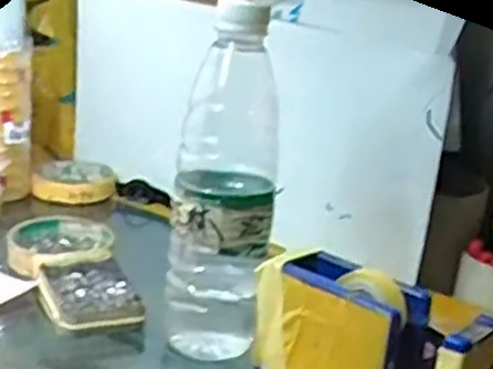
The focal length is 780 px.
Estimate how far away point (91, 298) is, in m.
0.550
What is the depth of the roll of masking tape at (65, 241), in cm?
62.9
